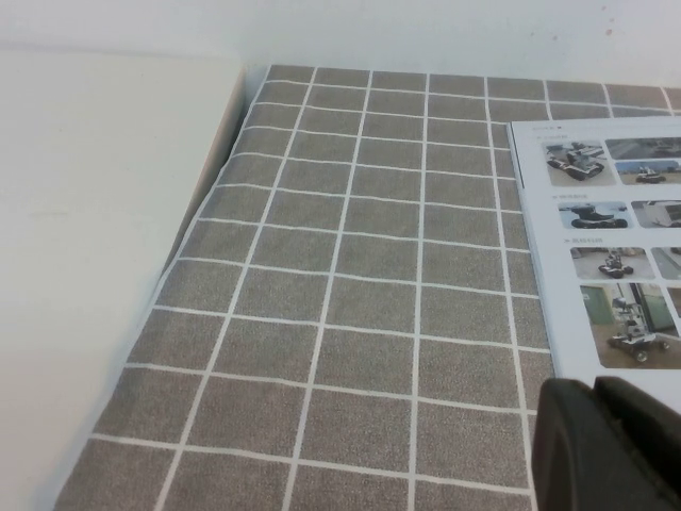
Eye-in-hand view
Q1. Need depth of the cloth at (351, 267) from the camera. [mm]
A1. 364 millimetres

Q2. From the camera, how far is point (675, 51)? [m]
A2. 0.534 metres

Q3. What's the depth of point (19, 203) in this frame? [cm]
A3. 41.1 centimetres

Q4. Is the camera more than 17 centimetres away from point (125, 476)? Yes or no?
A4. yes

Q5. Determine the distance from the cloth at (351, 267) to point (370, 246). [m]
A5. 0.023 metres

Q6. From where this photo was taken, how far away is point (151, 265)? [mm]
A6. 366 millimetres

